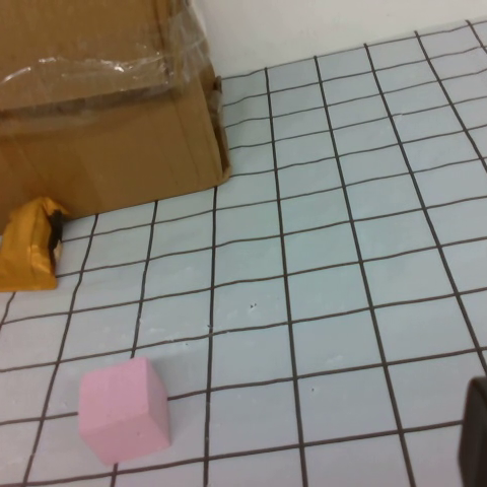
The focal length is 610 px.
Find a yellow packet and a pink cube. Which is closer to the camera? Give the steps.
Yellow packet: at (29, 249), depth: about 43.2 cm
Pink cube: at (122, 398), depth: about 32.6 cm
Depths: 32.6 < 43.2
Closer to the camera: pink cube
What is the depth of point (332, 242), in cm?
44.0
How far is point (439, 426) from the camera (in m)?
0.33
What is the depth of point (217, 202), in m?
0.49
